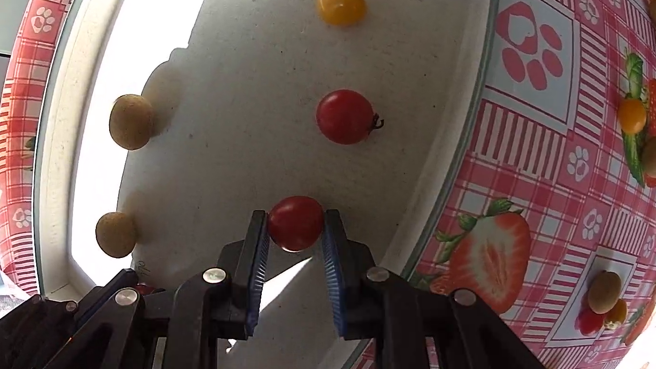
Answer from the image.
the red tomato at (344, 117) real width: 0.022 metres.
the tablecloth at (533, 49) to the yellow tomato at (341, 2) dist: 0.100 metres.
